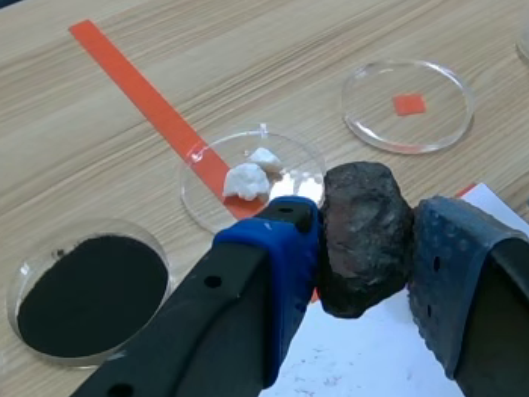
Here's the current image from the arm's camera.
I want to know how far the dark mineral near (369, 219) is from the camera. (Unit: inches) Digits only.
5.7

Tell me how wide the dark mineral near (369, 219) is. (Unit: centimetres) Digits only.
2.2

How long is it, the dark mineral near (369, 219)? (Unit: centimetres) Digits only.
3.8

